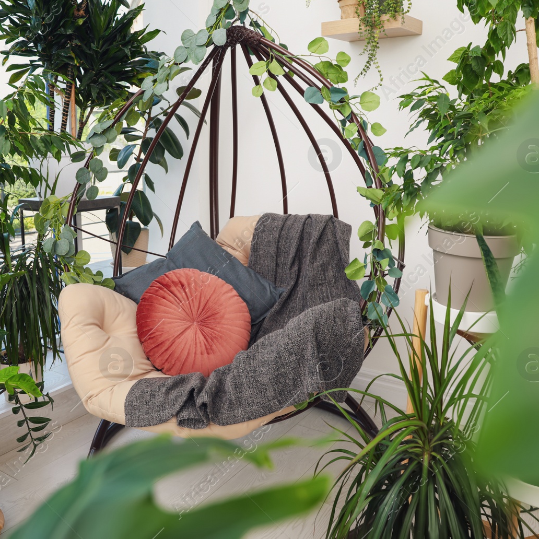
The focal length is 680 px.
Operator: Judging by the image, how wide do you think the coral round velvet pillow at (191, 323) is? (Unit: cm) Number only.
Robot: 37.5
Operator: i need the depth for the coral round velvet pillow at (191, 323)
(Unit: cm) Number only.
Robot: 222.6
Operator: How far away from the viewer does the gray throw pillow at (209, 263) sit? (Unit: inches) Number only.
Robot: 98.1
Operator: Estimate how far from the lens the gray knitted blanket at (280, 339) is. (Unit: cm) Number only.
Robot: 192.9
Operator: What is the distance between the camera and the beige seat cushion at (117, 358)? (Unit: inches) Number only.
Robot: 79.7
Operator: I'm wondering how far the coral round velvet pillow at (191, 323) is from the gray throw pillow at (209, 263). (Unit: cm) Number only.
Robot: 33.4
